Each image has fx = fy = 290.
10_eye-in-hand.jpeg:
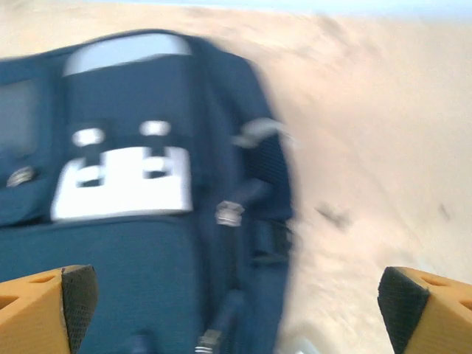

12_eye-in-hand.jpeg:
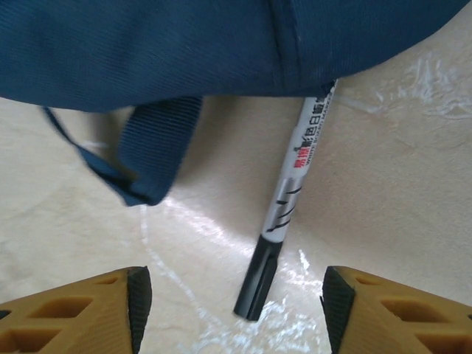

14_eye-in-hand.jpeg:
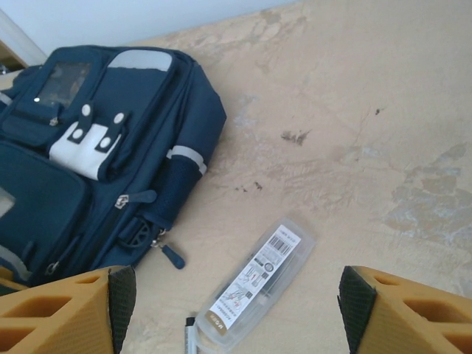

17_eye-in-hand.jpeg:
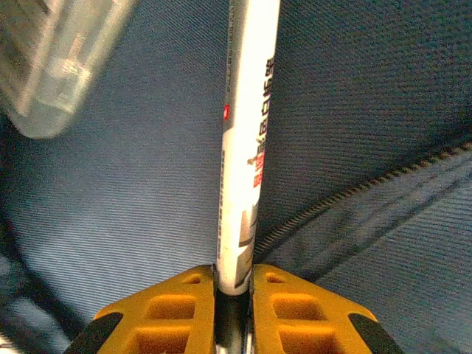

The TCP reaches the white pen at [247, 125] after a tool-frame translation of 2 millimetres right, 54 millimetres up and 8 millimetres back.
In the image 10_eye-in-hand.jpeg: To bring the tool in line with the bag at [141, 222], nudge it left.
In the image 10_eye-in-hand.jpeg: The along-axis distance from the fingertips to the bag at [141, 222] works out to 111 millimetres.
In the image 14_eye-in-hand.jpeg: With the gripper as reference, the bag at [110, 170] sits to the left.
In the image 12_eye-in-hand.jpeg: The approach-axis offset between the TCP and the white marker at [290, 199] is 34 millimetres.
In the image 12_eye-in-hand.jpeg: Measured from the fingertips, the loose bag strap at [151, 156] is 54 millimetres away.
